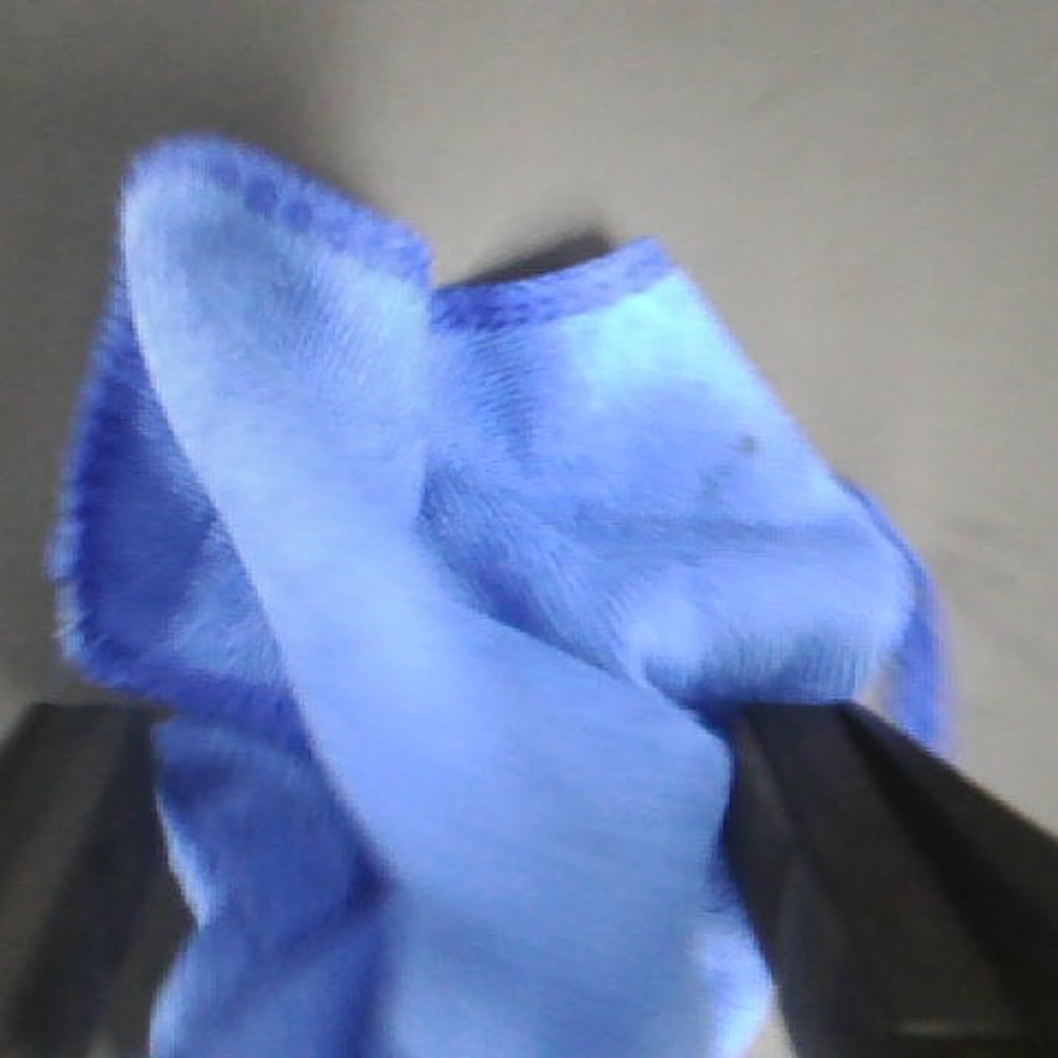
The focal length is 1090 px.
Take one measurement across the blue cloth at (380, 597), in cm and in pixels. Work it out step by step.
Actual span ≈ 12.5 cm
Opposite edges: (60, 597), (933, 597)
Span in pixels = 933 - 60 = 873 px
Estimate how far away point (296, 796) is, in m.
0.139
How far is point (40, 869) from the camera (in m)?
0.084
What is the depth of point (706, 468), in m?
0.145
